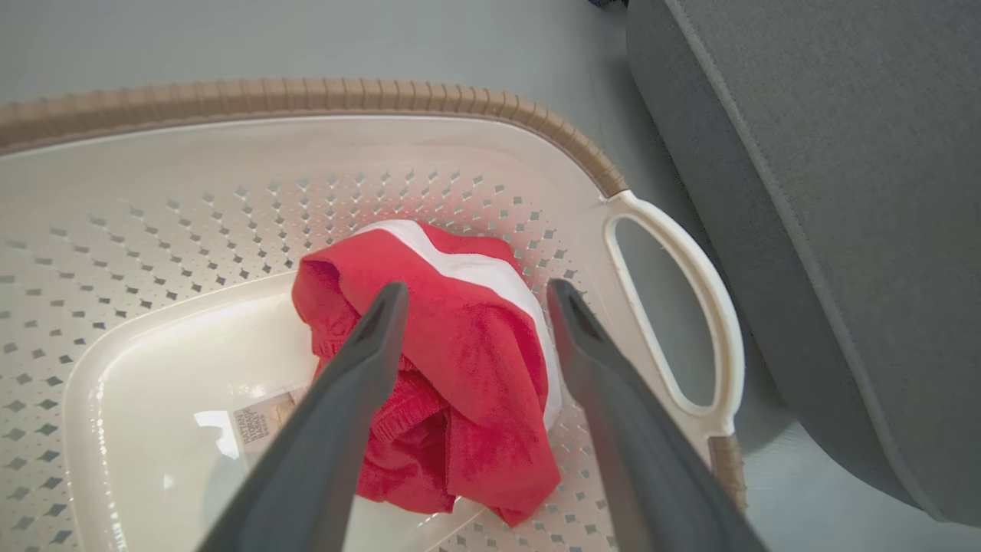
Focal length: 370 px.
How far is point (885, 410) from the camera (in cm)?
25.2
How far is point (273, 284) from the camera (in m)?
0.238
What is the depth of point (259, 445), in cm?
21.8
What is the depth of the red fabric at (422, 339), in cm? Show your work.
Physical span ≈ 14.3 cm
Endpoints: (386, 231), (476, 500)
Apparent span = √((476 − 386)² + (500 − 231)²) = 284 px
Depth = focal length × physical span / apparent span = 370 × 14.3 / 284 = 18.6 cm
